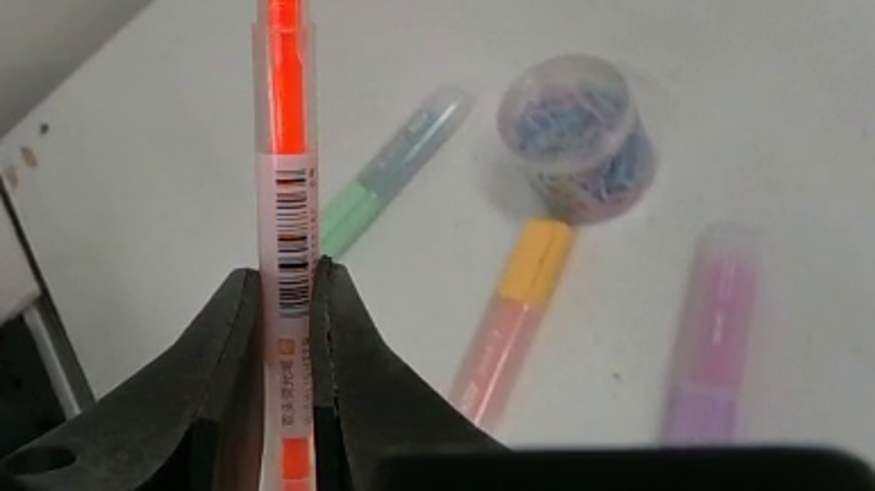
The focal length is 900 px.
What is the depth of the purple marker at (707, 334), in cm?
33.1
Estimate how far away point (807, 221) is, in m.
0.366
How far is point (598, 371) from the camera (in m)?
0.375
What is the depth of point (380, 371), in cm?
9.8
